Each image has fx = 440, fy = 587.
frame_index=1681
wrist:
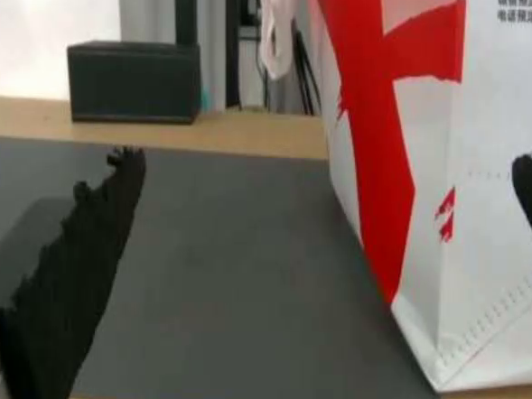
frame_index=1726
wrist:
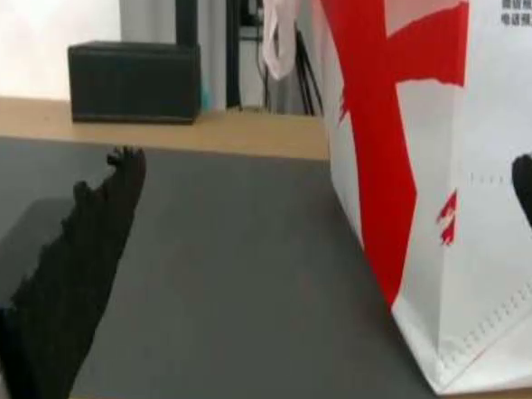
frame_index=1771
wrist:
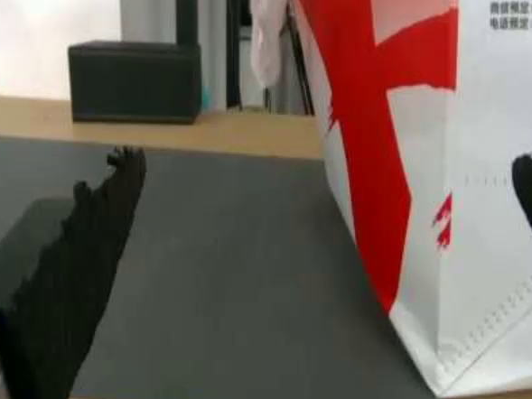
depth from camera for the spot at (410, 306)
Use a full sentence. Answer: In this image, the depth of the spot at (410, 306) is roughly 24.0 cm.
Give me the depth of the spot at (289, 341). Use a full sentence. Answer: In camera coordinates, the spot at (289, 341) has a depth of 28.7 cm.
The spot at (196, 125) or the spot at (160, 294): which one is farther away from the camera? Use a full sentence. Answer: Between the spot at (196, 125) and the spot at (160, 294), the more distant from the lens is the spot at (196, 125).
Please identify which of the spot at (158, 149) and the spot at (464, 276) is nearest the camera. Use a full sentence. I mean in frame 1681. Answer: Out of the spot at (158, 149) and the spot at (464, 276), closest to the camera is the spot at (464, 276).
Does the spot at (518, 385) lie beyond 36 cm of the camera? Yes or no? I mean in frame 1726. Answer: No
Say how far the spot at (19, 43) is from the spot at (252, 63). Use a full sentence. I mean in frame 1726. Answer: The distance of the spot at (19, 43) from the spot at (252, 63) is about 121.8 cm.
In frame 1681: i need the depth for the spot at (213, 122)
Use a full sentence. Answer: The depth of the spot at (213, 122) is 75.7 cm.
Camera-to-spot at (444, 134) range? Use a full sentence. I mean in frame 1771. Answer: The z-distance from the camera to the spot at (444, 134) is 21.1 cm.
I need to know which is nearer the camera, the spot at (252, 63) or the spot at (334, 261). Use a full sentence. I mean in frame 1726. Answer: Weighing the spot at (252, 63) against the spot at (334, 261) for camera distance, the nearer is the spot at (334, 261).
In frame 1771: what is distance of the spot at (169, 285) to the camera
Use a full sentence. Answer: The spot at (169, 285) has a depth from the camera of 34.5 cm.
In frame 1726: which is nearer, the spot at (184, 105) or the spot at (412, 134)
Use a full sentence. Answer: Comparing how far the spot at (184, 105) and the spot at (412, 134) are from the camera, the nearer is the spot at (412, 134).
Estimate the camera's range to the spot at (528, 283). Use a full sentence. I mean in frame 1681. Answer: The spot at (528, 283) lies at roughly 22.3 cm from the camera.
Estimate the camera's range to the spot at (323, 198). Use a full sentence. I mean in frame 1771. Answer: In camera coordinates, the spot at (323, 198) has a depth of 48.2 cm.
